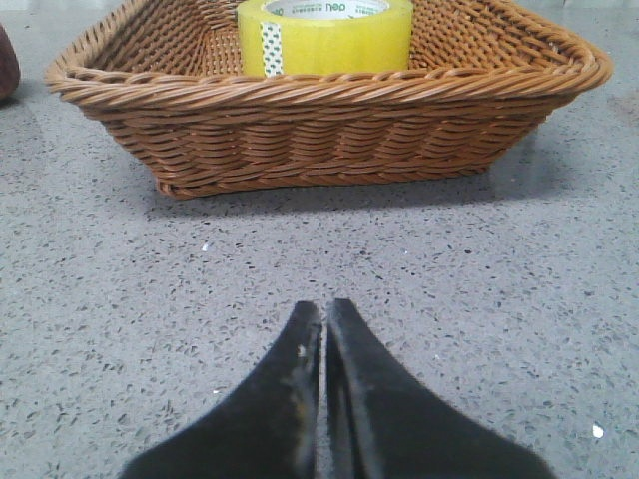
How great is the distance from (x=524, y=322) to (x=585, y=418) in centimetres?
3.8

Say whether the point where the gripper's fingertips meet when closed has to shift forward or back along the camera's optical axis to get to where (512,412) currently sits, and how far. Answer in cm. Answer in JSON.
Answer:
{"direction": "forward", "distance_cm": 3.3}

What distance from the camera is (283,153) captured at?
0.227m

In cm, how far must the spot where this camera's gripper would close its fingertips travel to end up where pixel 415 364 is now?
5.9

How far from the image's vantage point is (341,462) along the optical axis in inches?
3.00

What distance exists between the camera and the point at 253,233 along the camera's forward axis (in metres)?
0.223

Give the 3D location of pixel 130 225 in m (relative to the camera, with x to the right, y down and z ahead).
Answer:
(-0.088, 0.003, 0.229)

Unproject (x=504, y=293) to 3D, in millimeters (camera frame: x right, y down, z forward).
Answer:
(71, 29, 190)

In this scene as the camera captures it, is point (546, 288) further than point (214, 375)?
Yes

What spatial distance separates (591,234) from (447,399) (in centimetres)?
11.8

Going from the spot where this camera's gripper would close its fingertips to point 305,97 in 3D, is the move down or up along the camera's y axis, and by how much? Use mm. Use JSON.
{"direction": "up", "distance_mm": 80}

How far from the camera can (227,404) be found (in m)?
0.068

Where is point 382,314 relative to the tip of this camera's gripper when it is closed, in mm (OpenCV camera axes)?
(24, 2, 65)

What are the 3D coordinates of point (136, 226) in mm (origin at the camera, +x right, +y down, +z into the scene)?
(-85, 3, 228)

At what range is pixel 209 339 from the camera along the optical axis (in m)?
0.172

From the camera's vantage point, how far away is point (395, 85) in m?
0.191

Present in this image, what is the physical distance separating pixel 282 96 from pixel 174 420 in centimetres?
11.8

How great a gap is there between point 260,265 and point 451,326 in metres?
0.079

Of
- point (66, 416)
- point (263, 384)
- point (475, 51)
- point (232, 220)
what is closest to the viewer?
point (263, 384)

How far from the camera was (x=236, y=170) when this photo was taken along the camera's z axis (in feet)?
0.764

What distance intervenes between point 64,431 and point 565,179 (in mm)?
249

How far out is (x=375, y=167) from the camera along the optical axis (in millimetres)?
242

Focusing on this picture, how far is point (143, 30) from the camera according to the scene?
306 millimetres

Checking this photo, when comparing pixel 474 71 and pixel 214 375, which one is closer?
pixel 214 375

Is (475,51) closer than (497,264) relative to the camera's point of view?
No

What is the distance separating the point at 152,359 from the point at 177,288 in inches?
1.34

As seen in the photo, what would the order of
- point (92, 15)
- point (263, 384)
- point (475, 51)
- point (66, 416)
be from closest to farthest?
1. point (263, 384)
2. point (66, 416)
3. point (475, 51)
4. point (92, 15)
